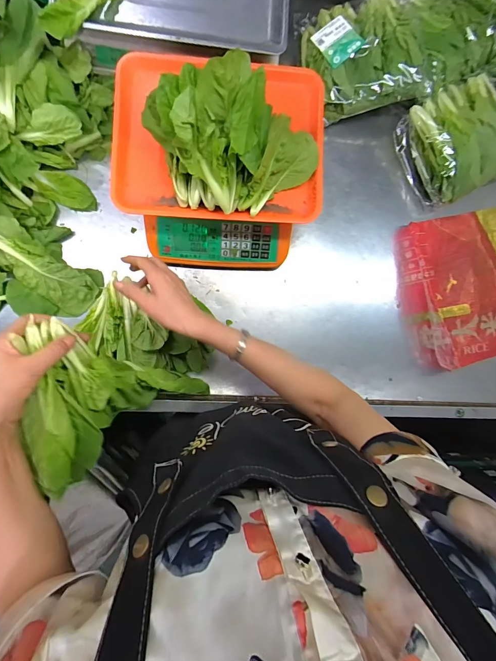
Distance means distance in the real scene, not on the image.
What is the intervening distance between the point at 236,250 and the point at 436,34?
0.48m

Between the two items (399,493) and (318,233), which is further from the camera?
(318,233)

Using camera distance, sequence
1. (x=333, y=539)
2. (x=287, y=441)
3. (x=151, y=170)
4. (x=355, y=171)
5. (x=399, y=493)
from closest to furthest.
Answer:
(x=333, y=539), (x=399, y=493), (x=287, y=441), (x=151, y=170), (x=355, y=171)

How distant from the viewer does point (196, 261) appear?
55.1 cm

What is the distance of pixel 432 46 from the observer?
1.687 feet

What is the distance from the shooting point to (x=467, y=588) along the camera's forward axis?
20.8 cm

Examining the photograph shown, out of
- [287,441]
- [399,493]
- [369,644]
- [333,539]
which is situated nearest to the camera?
[369,644]

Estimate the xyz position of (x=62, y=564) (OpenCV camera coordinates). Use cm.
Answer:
(-19.8, 25.0, 38.0)

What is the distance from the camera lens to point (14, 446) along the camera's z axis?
350mm

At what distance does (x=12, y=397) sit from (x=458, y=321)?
0.63 metres

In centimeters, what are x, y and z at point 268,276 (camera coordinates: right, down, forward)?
(3.6, -9.6, 57.8)

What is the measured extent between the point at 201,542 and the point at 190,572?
0.02 metres

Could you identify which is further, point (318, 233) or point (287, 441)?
point (318, 233)

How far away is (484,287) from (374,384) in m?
0.24

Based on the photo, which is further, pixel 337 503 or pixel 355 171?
pixel 355 171

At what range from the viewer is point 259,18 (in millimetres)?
478

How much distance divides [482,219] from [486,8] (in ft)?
1.18

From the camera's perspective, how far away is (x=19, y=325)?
1.165ft

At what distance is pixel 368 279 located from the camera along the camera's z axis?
58.4 cm

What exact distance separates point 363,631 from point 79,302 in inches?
21.15

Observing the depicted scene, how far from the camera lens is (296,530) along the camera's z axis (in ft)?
0.82

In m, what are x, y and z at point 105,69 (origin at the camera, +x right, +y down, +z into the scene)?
(-0.221, -0.406, 0.506)

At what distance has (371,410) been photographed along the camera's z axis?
40.2cm
